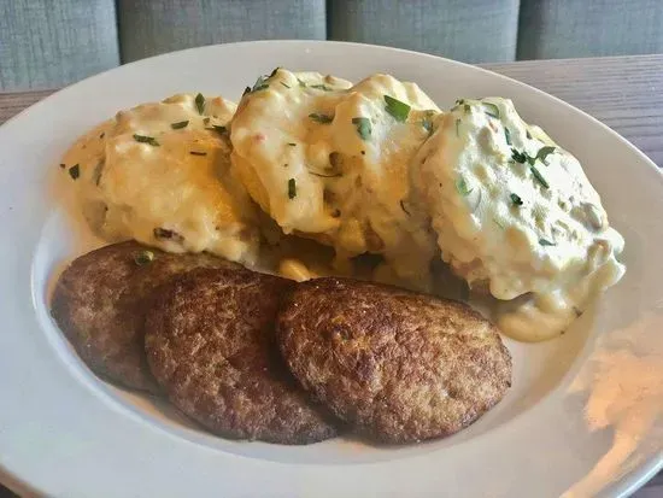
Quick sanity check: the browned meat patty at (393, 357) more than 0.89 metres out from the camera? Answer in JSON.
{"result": false}
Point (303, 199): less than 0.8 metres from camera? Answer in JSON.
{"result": true}
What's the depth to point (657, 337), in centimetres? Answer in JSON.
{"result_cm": 43.7}
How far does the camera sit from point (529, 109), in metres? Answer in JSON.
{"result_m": 0.552}
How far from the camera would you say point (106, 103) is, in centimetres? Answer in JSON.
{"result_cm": 52.5}
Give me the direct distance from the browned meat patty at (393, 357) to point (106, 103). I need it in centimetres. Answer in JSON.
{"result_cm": 18.6}
